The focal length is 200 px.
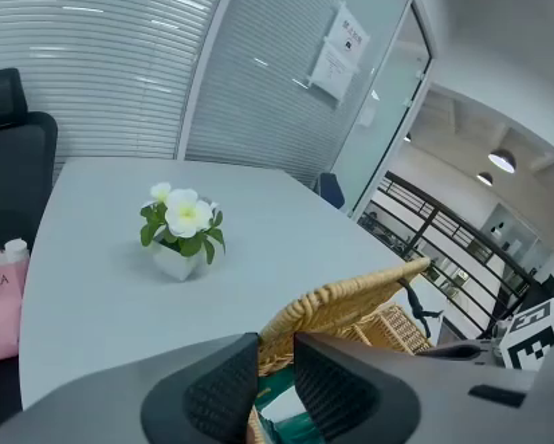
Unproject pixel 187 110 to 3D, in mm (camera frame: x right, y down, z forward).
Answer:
(-332, -421, 677)

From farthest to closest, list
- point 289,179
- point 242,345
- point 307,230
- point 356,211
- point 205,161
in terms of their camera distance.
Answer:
point 356,211
point 289,179
point 205,161
point 307,230
point 242,345

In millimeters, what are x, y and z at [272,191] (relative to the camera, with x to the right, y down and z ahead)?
(-16, -122, 797)

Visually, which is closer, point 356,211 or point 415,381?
point 415,381

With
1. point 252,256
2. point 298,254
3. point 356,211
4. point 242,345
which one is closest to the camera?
point 242,345

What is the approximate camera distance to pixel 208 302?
29.2 cm

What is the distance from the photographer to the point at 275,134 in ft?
3.344

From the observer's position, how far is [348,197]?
208.9 centimetres

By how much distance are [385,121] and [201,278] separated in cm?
210.2

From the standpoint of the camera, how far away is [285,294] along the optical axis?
364 millimetres

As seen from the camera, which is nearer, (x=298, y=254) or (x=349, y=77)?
(x=298, y=254)

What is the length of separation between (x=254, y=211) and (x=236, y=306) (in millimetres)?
339

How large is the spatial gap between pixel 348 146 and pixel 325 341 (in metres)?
1.589

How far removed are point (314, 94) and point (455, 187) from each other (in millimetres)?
3983

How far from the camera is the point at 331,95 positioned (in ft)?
3.561

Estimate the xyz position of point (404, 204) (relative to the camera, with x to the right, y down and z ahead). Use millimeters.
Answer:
(1693, -252, 2450)

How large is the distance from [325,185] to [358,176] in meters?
0.947

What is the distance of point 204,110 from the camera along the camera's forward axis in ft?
2.416

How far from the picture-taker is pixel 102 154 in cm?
56.6

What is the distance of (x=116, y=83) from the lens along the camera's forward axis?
0.478 m

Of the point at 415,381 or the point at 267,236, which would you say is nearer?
the point at 415,381

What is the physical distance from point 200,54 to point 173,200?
681 mm

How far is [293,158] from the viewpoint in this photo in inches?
47.01
